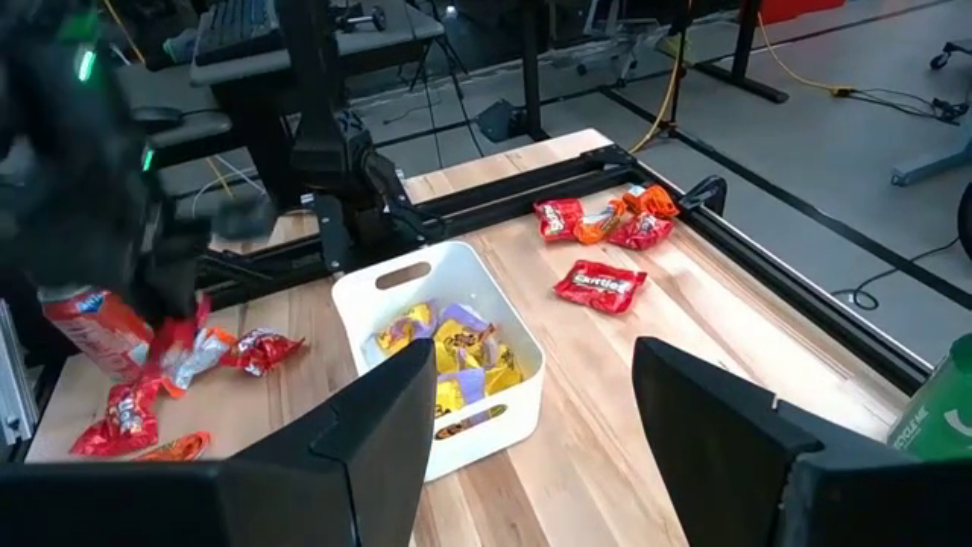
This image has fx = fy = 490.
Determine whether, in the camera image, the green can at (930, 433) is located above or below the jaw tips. below
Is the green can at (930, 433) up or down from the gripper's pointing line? down
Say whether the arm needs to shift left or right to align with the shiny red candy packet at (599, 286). right
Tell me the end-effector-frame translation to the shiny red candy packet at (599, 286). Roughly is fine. right 0.10 meters; down 0.14 meters; forward 0.39 meters
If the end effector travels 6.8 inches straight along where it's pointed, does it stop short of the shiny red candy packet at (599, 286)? yes
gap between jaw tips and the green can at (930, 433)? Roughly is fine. ~0.36 meters
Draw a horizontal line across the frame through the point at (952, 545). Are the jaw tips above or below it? above
